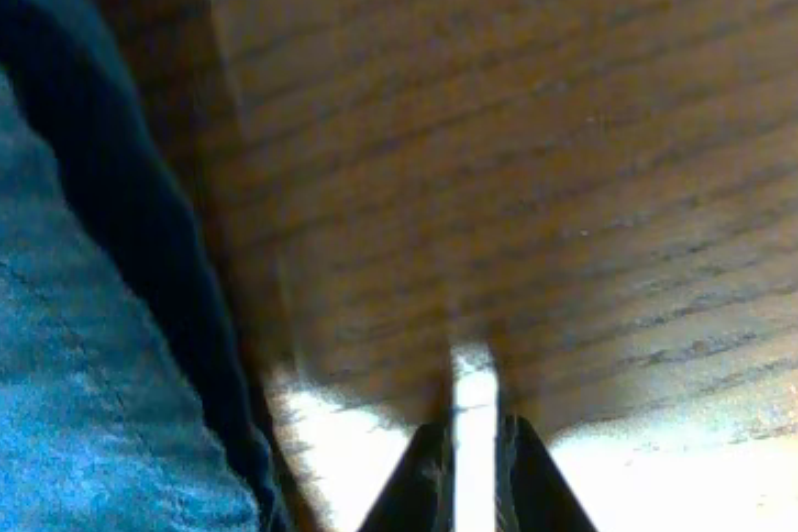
- Measure the gap from the fingertips to the garment near (x=18, y=475). Round it.
- 2 inches.
